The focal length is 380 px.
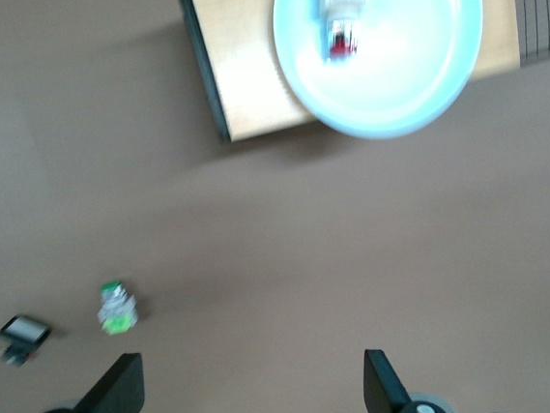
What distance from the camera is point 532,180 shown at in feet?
1.83

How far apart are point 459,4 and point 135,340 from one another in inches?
22.07

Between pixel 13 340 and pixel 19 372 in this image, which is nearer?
pixel 13 340

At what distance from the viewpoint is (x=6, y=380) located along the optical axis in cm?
52.6

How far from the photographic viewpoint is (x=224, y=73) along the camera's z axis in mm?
332

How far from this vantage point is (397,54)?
0.34 metres

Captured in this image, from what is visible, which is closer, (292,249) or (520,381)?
(292,249)

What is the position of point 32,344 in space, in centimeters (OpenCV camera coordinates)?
(-32.0, 18.3, 48.9)

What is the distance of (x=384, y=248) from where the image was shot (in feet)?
1.81

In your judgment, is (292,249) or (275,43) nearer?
(275,43)

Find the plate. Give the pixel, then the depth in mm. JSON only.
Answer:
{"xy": [402, 79], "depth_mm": 344}

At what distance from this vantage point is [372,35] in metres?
0.34

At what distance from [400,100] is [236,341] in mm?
404

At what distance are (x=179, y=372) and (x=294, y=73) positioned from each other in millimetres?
457

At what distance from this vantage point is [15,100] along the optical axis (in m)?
0.47

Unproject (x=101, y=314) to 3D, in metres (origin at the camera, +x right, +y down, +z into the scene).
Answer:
(-0.233, 0.146, 0.501)

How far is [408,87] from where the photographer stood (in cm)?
34.5

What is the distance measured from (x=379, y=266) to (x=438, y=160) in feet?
0.58
